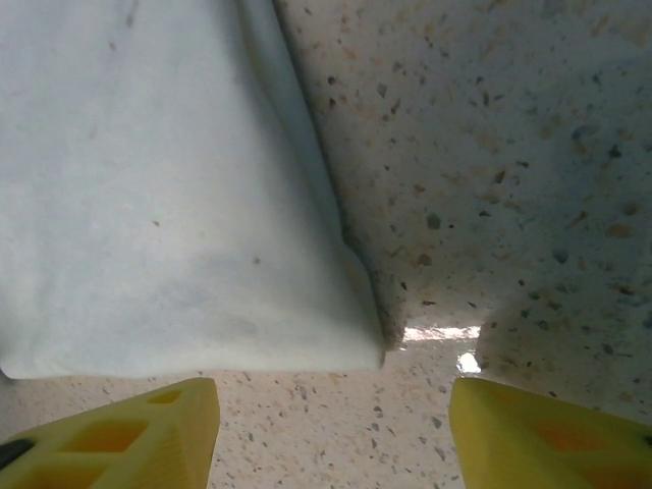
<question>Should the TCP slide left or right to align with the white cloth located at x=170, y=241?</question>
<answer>left</answer>
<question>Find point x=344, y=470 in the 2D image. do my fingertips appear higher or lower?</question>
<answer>higher</answer>
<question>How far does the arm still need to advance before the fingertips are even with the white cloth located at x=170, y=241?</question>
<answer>6.8 centimeters</answer>
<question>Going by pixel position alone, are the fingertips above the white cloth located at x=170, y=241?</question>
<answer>no</answer>
